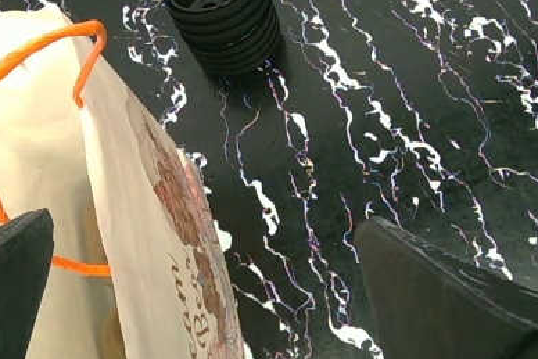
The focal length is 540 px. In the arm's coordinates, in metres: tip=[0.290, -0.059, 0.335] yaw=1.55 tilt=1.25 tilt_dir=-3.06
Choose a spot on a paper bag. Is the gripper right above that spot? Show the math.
Paper bag: pixel (58, 155)
Spot straight below the gripper: (312, 319)
Offset right in the image ≈ -0.181 m
Offset up in the image ≈ 0.118 m
Image right, in the arm's axes = (cos(yaw), sin(yaw)) = (cos(1.55), sin(1.55)) = (0.021, 1.000)
Image up, in the arm's axes = (-sin(yaw), cos(yaw)) = (-1.000, 0.021)
Move = offset right * image right + offset up * image up = -0.181 * (0.021, 1.000) + 0.118 * (-1.000, 0.021) = (-0.122, -0.179) m
Target = tip + move = (0.290, -0.059) + (-0.122, -0.179) = (0.168, -0.238) m
Length of the move = sqrt((-0.122)^2 + (-0.179)^2) = 0.217 m
Lined up (within 0.02 m)? 0.217 >= 0.02, so no
